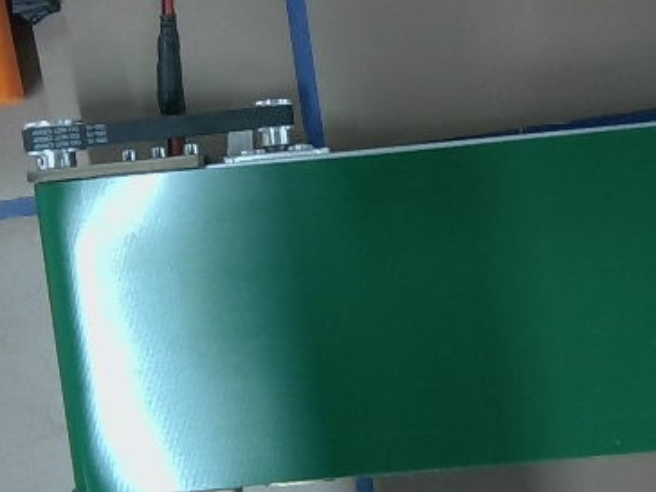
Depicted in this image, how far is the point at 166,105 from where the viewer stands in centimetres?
42.7

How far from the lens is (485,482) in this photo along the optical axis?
18.50 inches

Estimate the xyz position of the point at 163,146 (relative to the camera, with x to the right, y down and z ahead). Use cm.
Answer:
(-7.8, -4.7, 39.0)

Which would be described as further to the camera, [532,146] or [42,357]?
[42,357]

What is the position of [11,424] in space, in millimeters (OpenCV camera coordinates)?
(-176, 99, 456)

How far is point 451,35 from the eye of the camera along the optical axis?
1.426ft

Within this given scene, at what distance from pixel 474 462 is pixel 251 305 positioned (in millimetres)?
125

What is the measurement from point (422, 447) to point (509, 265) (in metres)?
0.092

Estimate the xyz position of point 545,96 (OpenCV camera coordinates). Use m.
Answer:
(0.112, -0.078, 0.441)

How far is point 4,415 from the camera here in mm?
455

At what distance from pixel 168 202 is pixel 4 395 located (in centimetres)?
17.1

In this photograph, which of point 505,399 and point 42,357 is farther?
point 42,357

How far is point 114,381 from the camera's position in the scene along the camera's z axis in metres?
0.377

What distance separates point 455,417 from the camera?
384 mm

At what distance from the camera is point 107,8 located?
0.428m

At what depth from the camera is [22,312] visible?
1.469ft

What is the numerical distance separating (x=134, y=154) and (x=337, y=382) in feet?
0.461

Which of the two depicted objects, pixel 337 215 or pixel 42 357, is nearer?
pixel 337 215

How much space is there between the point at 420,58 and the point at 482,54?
32 millimetres

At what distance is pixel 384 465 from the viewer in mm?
385

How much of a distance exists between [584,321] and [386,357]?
9.0cm
